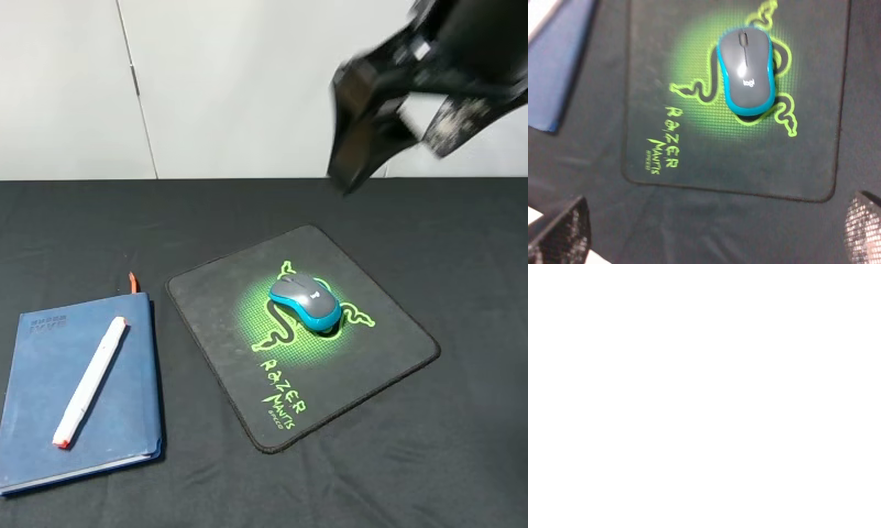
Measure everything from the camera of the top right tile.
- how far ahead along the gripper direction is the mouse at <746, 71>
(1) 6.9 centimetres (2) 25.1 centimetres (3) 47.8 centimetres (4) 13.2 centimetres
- (2)
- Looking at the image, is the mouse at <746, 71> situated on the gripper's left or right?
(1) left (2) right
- (2)
